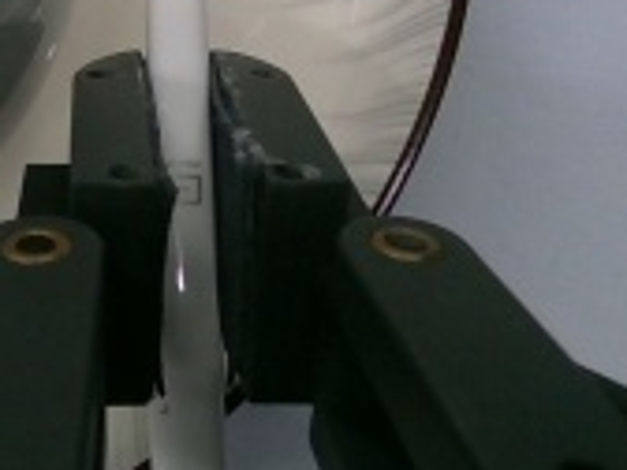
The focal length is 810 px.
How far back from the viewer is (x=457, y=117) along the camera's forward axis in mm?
128

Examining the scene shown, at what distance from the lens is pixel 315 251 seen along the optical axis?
0.08 meters

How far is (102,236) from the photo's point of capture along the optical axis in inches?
3.11

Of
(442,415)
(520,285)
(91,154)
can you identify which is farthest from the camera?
(520,285)

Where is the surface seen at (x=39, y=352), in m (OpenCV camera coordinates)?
(-0.021, 0.009, 0.061)

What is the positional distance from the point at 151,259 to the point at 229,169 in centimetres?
1.4

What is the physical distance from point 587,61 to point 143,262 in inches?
3.11

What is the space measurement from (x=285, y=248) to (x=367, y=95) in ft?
0.12

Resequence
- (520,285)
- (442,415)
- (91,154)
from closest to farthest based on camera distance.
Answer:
1. (442,415)
2. (91,154)
3. (520,285)

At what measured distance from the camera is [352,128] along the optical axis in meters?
0.11

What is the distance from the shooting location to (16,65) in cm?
8.3

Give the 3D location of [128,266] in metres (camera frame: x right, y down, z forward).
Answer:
(-0.019, 0.003, 0.081)

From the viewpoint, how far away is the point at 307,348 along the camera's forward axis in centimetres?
8.7

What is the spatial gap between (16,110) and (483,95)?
7.4 cm

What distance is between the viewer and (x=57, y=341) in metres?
0.06

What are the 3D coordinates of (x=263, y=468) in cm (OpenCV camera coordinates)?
(-0.8, 3.3, 12.1)

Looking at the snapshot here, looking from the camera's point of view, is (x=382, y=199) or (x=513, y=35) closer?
(x=382, y=199)

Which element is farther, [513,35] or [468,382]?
[513,35]

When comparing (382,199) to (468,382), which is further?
(382,199)

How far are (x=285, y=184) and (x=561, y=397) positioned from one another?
3.0 centimetres

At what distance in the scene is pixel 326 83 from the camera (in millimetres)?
118

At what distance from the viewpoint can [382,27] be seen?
11.2 cm

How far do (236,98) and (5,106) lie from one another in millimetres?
27
